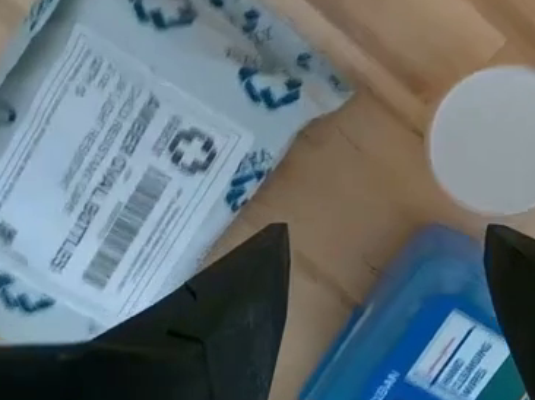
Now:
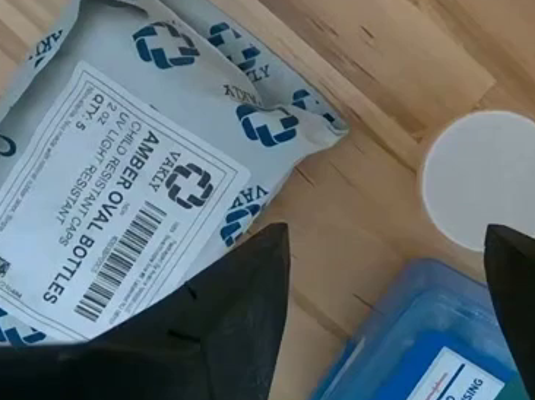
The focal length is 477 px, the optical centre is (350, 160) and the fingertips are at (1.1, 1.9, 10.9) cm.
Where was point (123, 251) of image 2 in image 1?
[129, 217]
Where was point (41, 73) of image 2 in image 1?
[37, 37]
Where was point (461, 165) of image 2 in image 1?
[469, 125]
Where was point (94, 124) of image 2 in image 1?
[94, 89]
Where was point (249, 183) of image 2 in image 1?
[253, 147]
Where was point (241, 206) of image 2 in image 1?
[246, 170]
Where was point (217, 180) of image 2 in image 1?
[220, 144]
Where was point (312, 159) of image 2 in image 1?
[317, 123]
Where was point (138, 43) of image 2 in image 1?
[135, 4]
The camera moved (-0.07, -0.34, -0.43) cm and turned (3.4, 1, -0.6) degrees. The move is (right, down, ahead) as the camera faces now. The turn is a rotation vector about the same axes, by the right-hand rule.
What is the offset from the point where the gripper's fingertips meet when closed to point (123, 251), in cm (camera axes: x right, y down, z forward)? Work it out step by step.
Match in image 1: (129, 217)
Lens distortion: small
Without the rotation = (129, 217) rotated by (-3.4, -1, 0.6) degrees = (116, 244)
Disparity in x = 116 - 123 = -7 px, too small to triangulate
Depth ≈ 18.3 cm
Right of the camera = (x - centre x) · depth / focal length = (123 - 350) · 18.3 / 477 = -8.7 cm
Down from the camera = (y - centre y) · depth / focal length = (251 - 160) · 18.3 / 477 = 3.5 cm
Offset = (right, down, depth) - fingertips = (-8.7, 3.5, 18.3) - (1.1, 1.9, 10.9) = (-9.8, 1.6, 7.4) cm
Between the fingers? no
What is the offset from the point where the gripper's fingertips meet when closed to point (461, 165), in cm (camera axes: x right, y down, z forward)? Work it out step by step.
Match in image 1: (469, 125)
Lens distortion: small, but the point shifts too little to triangulate reliably
Depth ≈ 14.8 cm
Right of the camera = (x - centre x) · depth / focal length = (461 - 350) · 14.8 / 477 = 3.4 cm
Down from the camera = (y - centre y) · depth / focal length = (165 - 160) · 14.8 / 477 = 0.2 cm
Offset = (right, down, depth) - fingertips = (3.4, 0.2, 14.8) - (1.1, 1.9, 10.9) = (2.3, -1.7, 3.9) cm
Between the fingers? no
